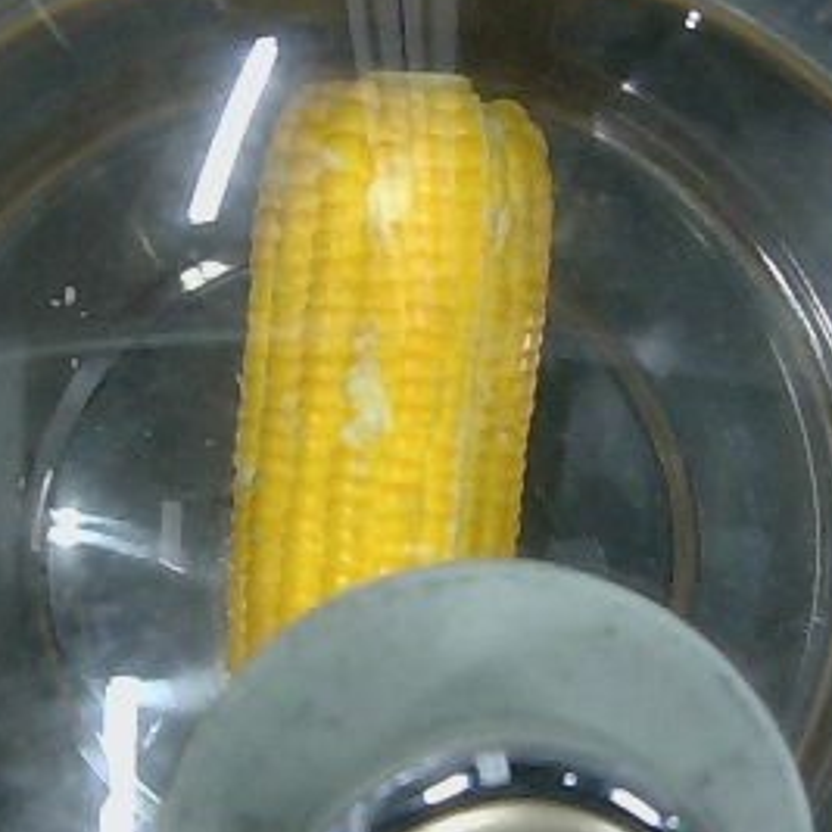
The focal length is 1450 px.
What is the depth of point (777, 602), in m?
0.28
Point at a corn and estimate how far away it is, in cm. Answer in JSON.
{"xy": [403, 213], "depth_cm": 22.9}
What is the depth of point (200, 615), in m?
0.29
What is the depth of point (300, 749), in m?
0.15
